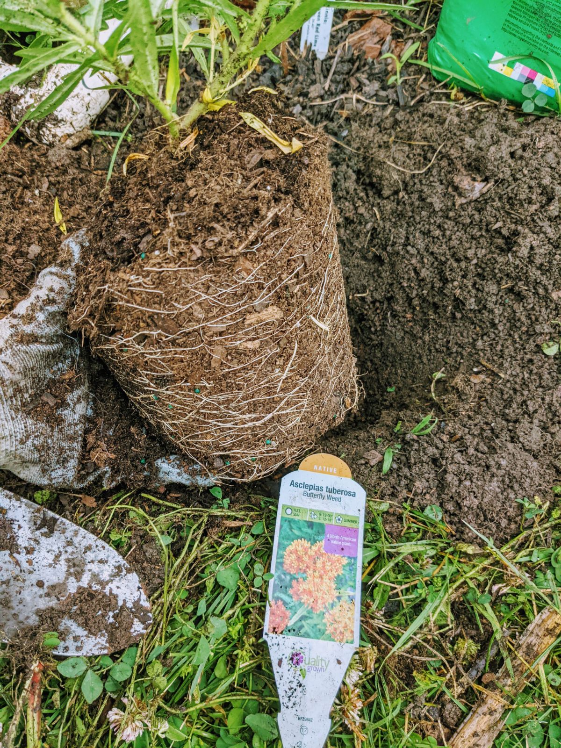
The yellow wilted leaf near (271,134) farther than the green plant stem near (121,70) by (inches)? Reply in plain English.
From the viewpoint, the yellow wilted leaf near (271,134) is farther than the green plant stem near (121,70) by approximately 1.7 inches.
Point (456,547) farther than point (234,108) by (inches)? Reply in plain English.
From the viewpoint, point (456,547) is farther than point (234,108) by approximately 3.0 inches.
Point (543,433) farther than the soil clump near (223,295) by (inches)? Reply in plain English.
From the viewpoint, point (543,433) is farther than the soil clump near (223,295) by approximately 4.2 inches.
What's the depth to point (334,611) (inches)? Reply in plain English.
The depth of point (334,611) is 15.5 inches.
